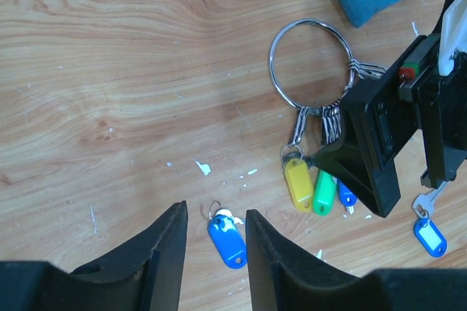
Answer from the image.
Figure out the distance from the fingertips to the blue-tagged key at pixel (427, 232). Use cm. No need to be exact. 27 cm
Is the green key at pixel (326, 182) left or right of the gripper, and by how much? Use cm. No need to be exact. Right: 10 cm
